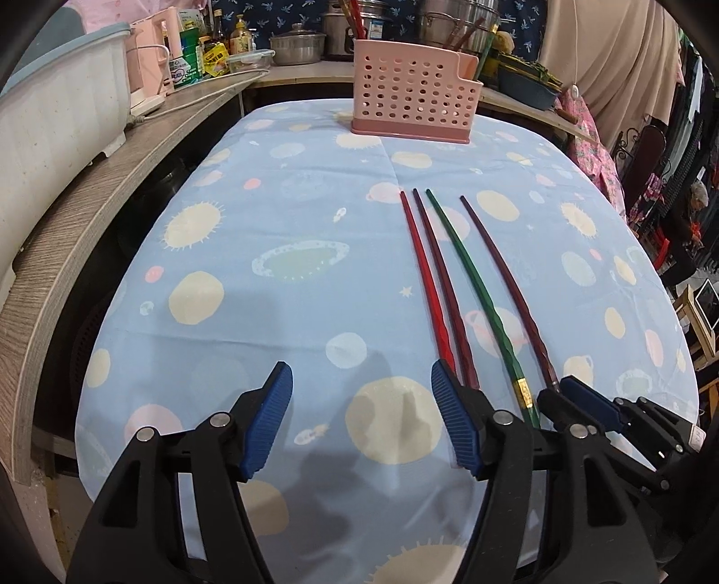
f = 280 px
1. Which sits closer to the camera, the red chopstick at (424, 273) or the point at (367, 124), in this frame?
The red chopstick at (424, 273)
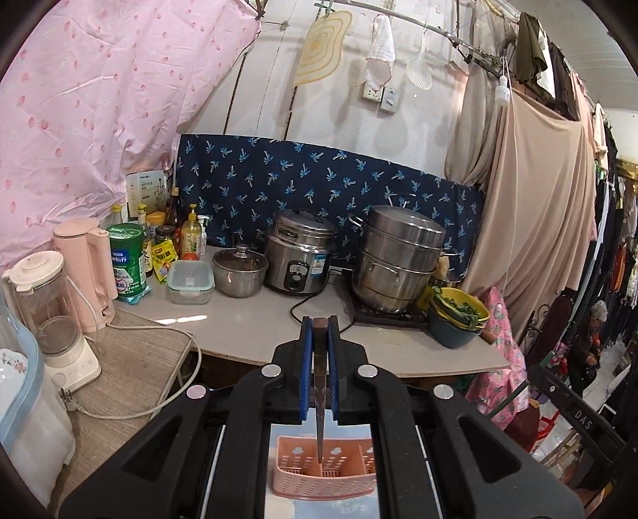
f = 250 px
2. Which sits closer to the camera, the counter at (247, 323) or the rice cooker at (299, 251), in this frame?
The counter
